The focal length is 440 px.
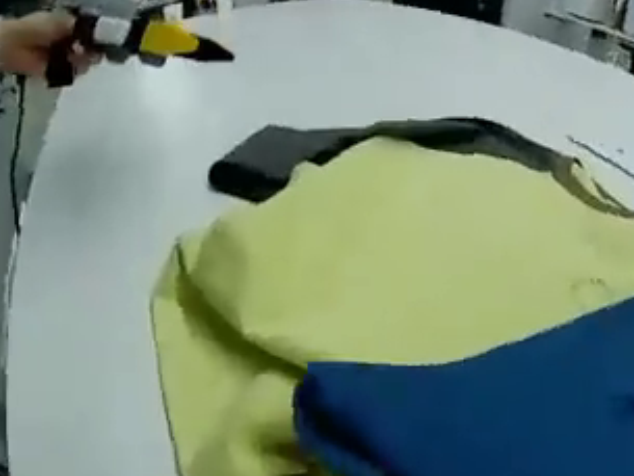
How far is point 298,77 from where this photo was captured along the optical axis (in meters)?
0.608

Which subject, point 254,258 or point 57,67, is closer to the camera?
point 254,258

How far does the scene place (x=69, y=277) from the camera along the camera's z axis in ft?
0.914

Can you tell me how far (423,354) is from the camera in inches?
7.31

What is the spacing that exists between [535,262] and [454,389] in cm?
13.5

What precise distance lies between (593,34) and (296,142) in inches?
114.39

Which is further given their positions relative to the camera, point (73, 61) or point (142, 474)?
point (73, 61)

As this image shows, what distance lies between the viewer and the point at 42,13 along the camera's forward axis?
12.43 inches

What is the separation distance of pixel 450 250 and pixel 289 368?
124 mm

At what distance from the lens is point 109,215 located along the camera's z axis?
340 millimetres

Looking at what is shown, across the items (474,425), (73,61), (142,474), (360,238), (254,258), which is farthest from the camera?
(73,61)

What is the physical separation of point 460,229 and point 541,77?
54.6 centimetres

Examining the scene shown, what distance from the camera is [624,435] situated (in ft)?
0.464

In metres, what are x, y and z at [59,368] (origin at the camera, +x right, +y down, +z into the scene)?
(-0.150, 0.068, 0.212)

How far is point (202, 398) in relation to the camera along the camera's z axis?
0.622 ft

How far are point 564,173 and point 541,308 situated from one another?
7.32 inches

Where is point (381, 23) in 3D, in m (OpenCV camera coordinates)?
(0.149, -0.560, 1.033)

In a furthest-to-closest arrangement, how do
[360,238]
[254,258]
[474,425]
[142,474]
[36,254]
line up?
1. [36,254]
2. [360,238]
3. [254,258]
4. [142,474]
5. [474,425]

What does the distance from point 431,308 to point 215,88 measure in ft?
1.652

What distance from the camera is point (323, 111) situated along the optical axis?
0.485 m

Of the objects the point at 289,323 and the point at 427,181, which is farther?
the point at 427,181

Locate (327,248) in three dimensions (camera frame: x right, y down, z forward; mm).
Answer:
(6, 6, 236)

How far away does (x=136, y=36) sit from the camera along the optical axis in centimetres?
31.7
